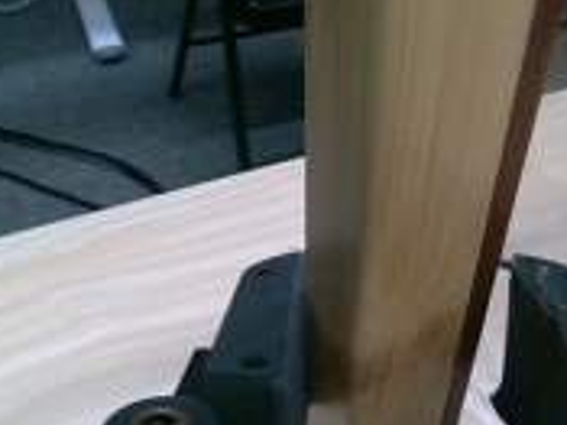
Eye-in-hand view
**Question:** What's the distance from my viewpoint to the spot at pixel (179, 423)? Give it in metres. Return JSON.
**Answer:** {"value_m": 0.069}

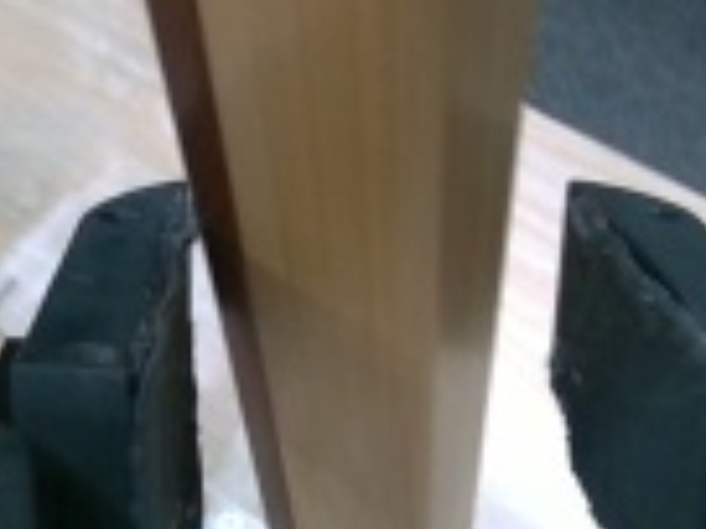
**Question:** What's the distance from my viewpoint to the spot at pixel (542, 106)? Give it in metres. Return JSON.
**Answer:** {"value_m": 1.394}

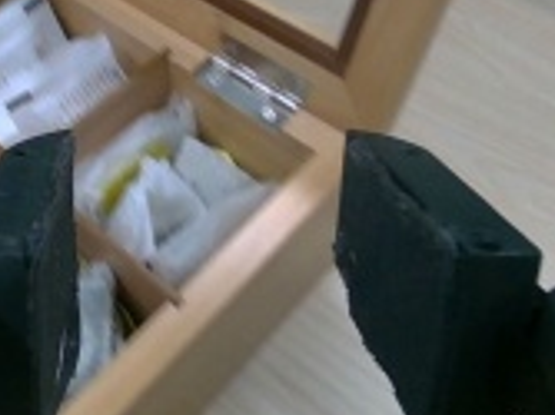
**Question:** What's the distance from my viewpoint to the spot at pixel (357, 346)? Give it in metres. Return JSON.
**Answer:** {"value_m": 0.283}

